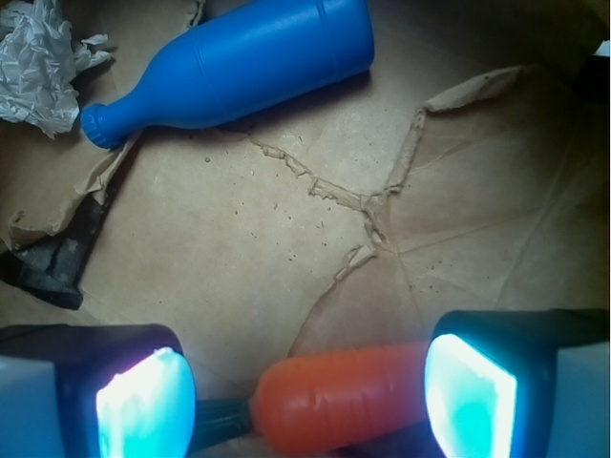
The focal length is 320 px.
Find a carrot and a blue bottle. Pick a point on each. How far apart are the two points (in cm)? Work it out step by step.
Carrot: at (315, 405), depth ≈ 9.1 cm
Blue bottle: at (270, 52), depth ≈ 9.8 cm
Difference in the image plane ≈ 10.9 cm
Depth difference = 9.8 - 9.1 = 0.7 cm
Straight-line distance = √(difference in the image plane² + depth difference²) = √(10.9² + 0.7²) = 10.9 cm
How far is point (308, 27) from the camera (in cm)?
9.5
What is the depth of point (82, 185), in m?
0.124
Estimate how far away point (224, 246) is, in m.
0.129
